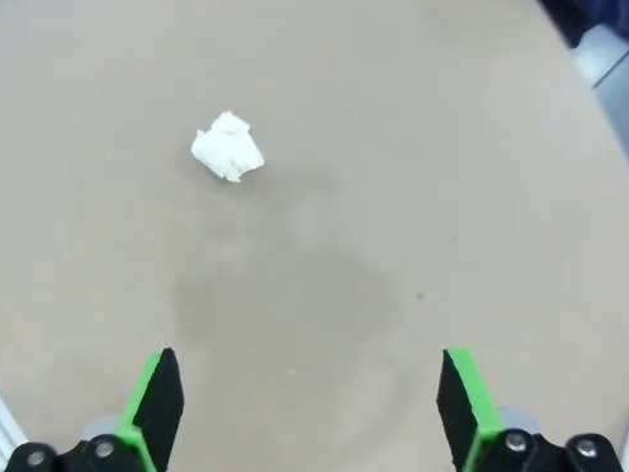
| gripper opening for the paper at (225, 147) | 3.8 cm. |
